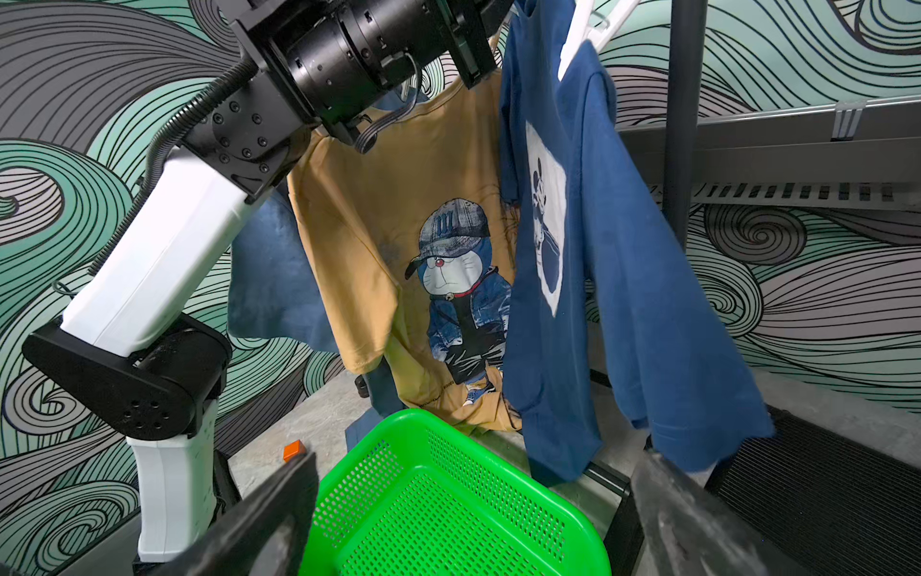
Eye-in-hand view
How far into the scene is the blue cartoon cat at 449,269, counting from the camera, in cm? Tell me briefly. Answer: Close to 52.7 centimeters.
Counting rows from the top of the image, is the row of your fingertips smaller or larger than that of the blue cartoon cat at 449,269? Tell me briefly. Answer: The row number is larger for the fingertips.
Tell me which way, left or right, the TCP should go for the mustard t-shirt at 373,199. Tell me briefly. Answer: Left!
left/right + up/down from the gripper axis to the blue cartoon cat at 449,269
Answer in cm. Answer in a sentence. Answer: Move the gripper 3.6 centimeters left and 12.7 centimeters down.
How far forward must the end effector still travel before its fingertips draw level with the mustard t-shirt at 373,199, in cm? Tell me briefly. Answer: 34.7 centimeters in the pointing direction.
